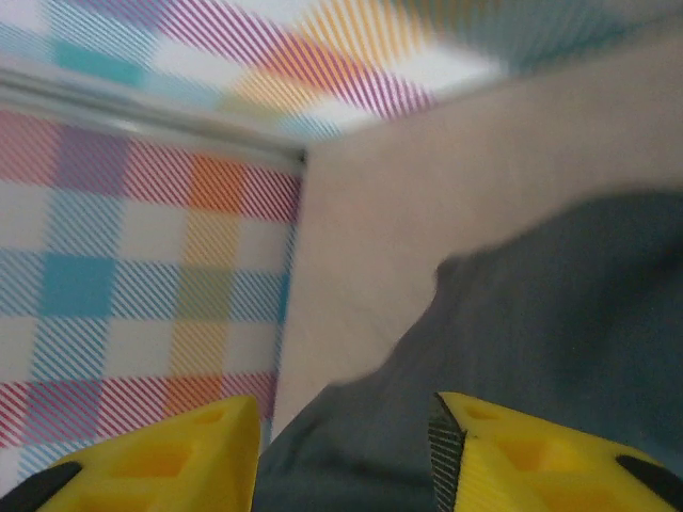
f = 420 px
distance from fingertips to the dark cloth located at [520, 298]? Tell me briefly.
About 9.7 inches.
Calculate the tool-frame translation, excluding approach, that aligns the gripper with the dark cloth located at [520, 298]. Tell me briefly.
You'd move 5.1 inches to the right and 3.4 inches down.
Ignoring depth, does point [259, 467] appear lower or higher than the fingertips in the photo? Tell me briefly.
Point [259, 467] is lower in the photo.
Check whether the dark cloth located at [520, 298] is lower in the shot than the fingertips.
No.
